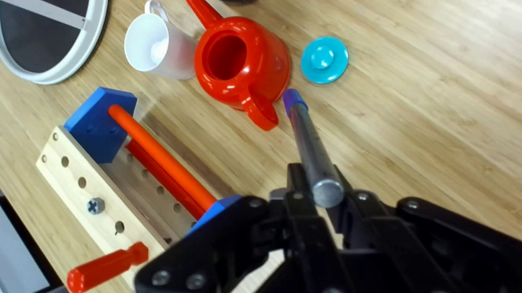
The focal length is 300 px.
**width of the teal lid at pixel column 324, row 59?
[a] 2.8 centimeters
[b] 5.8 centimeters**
[b] 5.8 centimeters

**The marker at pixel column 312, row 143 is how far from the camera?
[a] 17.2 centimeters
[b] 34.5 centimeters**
[a] 17.2 centimeters

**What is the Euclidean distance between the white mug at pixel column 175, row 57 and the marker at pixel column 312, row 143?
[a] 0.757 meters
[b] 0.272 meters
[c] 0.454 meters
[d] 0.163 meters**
[b] 0.272 meters

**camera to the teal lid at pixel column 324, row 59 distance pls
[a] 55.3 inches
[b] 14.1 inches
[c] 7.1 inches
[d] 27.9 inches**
[b] 14.1 inches

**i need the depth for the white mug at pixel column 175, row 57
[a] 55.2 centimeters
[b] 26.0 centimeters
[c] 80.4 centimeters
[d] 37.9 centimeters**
[d] 37.9 centimeters

